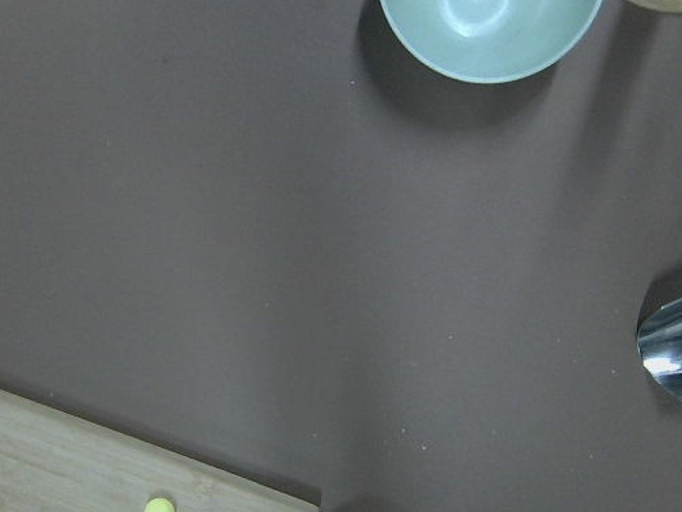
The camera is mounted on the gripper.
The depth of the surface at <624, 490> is 45 centimetres.
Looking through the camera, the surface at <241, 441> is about 46 centimetres away.
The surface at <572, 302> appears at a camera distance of 44 centimetres.
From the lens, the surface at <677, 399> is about 44 centimetres away.
